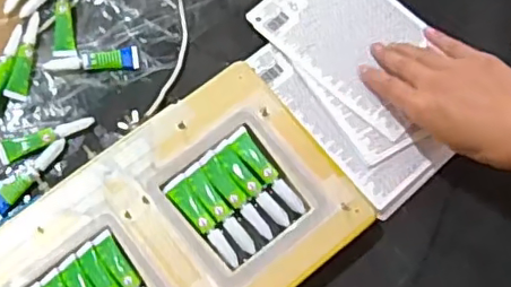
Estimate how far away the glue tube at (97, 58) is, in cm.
56.7
